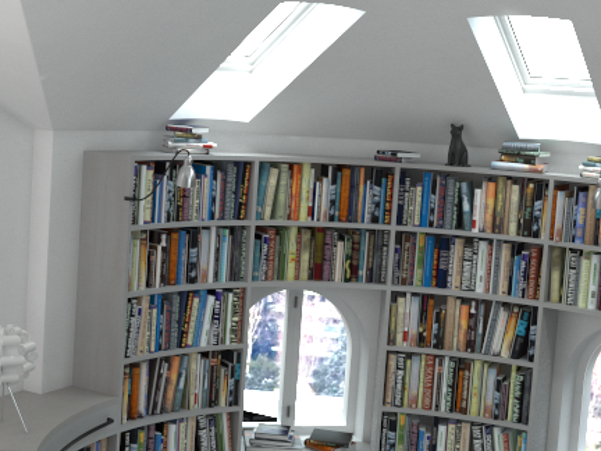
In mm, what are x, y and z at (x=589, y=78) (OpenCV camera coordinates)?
(1727, -882, 7491)

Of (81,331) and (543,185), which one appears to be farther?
(543,185)

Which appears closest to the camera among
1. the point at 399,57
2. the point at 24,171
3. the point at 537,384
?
the point at 24,171

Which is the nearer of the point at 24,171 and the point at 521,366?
the point at 24,171

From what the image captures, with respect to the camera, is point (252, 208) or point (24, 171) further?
point (252, 208)

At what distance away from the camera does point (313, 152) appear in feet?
26.0

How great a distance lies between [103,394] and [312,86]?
218 centimetres

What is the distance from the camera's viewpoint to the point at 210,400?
7.53 meters

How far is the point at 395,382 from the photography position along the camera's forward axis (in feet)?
25.9

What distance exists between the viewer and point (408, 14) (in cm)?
675

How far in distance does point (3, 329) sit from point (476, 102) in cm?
317

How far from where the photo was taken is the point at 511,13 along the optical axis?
662 cm

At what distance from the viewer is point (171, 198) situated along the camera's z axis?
7.14 meters

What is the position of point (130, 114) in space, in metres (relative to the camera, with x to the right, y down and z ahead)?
(-0.97, -0.63, 6.99)

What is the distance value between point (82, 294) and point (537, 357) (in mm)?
2773

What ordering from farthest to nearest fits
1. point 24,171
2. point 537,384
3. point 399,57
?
point 537,384 > point 399,57 > point 24,171

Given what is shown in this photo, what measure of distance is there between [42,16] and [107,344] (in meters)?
2.36

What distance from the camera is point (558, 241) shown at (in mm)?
7480

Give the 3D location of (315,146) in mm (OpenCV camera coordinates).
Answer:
(92, -506, 7936)

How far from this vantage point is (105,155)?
6855mm

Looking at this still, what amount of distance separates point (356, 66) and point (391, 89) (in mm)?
350

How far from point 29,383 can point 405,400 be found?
2.41 metres

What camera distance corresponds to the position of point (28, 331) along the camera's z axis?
6.86 meters
